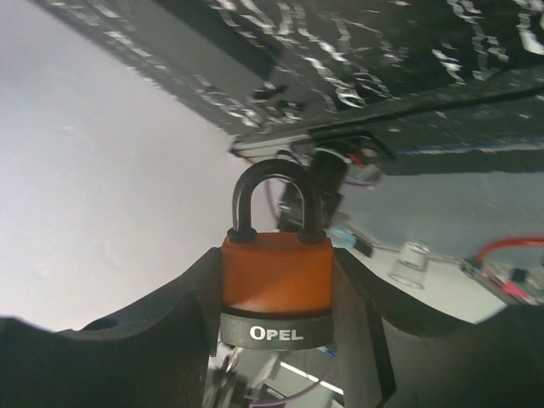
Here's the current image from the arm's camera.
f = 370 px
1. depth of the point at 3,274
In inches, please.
around 25.2 in
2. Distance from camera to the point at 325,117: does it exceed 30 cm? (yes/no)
yes
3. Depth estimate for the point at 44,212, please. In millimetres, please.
around 664 mm
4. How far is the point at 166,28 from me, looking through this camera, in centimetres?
around 41.8 cm
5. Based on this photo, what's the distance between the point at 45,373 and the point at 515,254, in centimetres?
around 77.5 cm
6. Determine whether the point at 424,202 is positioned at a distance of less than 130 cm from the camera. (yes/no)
yes
